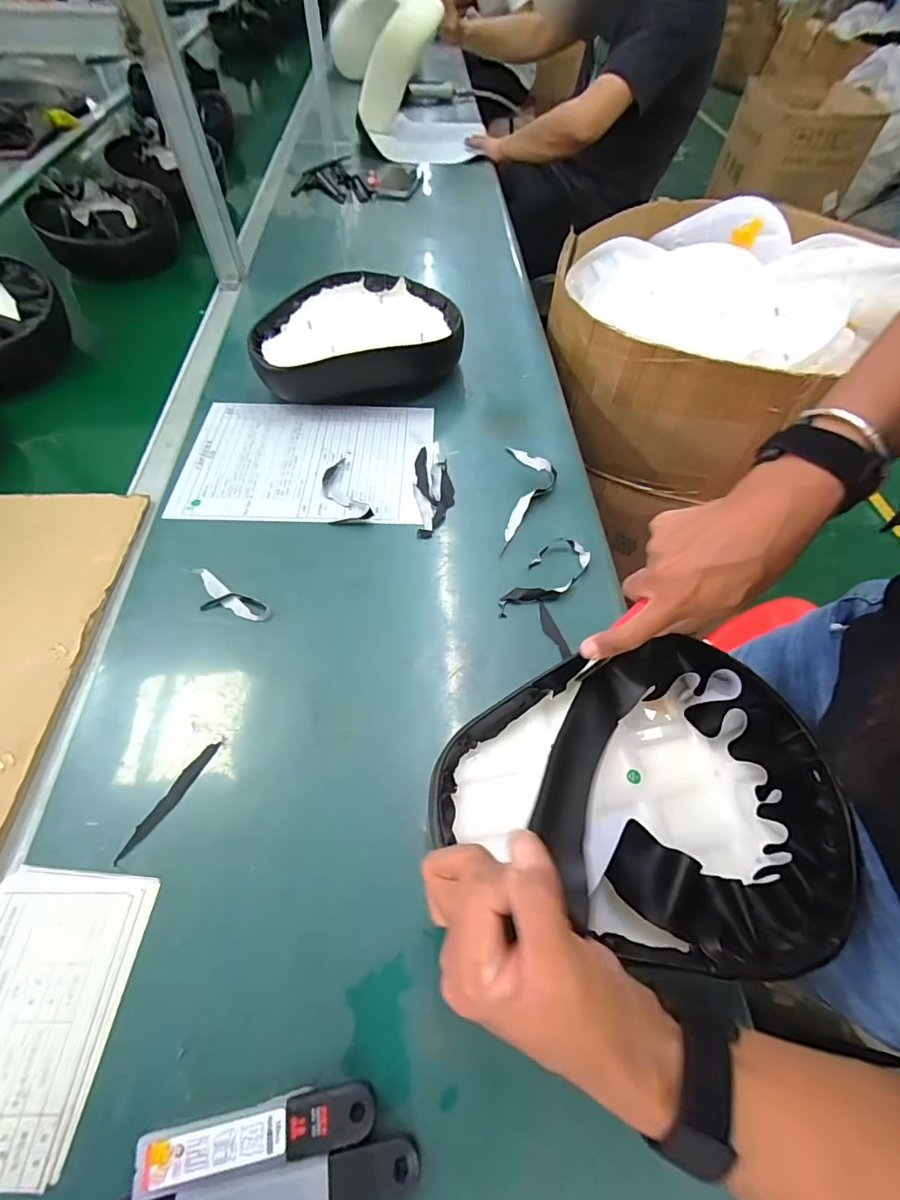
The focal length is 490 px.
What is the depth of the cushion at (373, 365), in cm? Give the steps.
Opposite edges: (247, 338), (463, 337)
Actual size ≈ 29.1 cm
Size in the image = √((463 − 247)² + (338 − 337)²) = 216 px
Distance from the camera = focal length × actual size ÷ size in the image = 490 × 29.1 ÷ 216 = 66.0 cm
